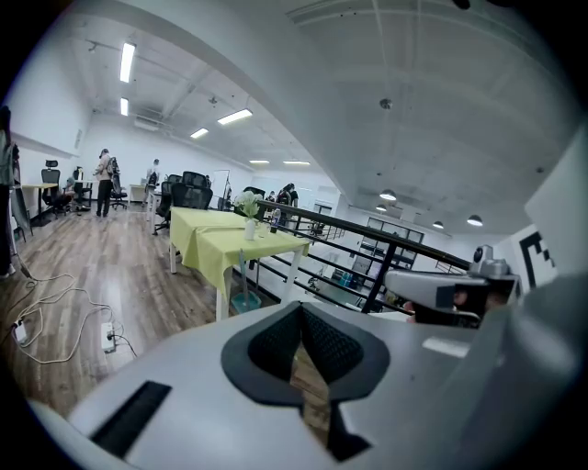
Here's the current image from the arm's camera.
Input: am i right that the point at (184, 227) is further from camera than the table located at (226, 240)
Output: yes
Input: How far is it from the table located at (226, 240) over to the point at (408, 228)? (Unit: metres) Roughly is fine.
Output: 8.22 metres
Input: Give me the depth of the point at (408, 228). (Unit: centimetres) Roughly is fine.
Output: 609 centimetres
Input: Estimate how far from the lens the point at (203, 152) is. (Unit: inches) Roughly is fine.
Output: 182 inches
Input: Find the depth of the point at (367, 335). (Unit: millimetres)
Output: 59 millimetres
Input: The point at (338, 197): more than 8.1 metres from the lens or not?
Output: no
